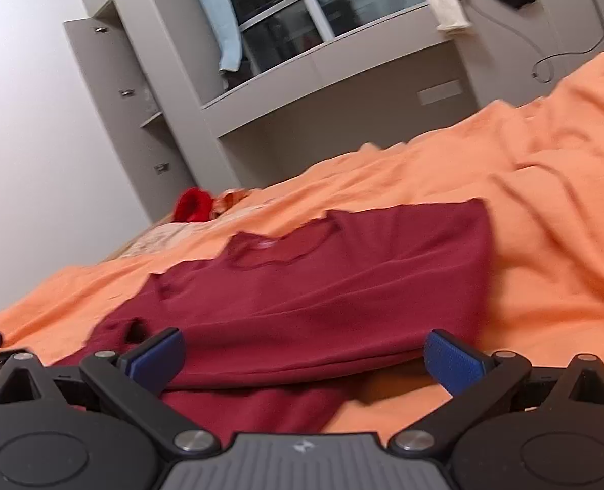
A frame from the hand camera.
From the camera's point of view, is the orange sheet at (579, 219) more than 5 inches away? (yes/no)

yes

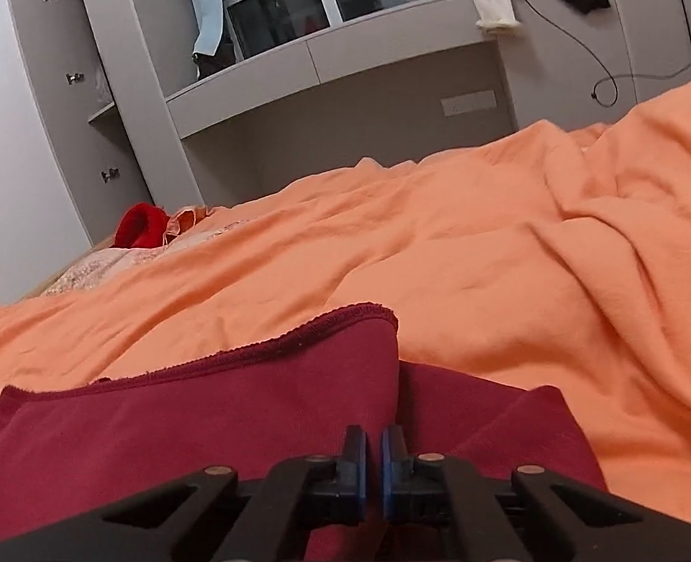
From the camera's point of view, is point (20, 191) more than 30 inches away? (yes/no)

yes

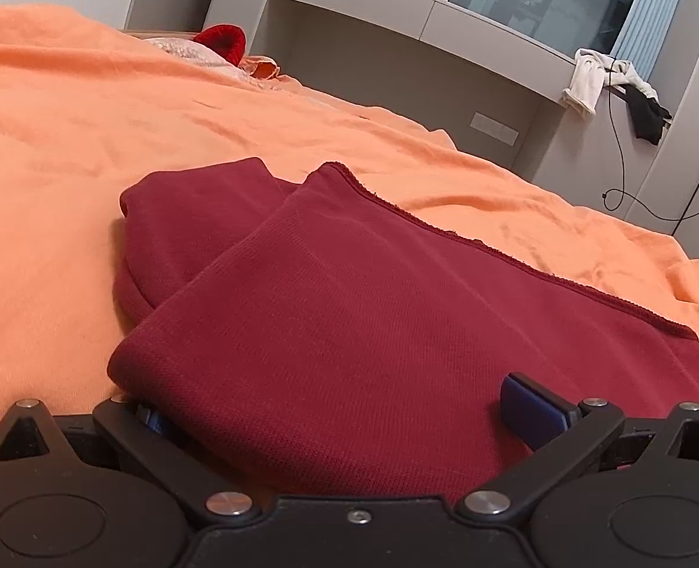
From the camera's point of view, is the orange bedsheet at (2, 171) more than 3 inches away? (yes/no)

yes

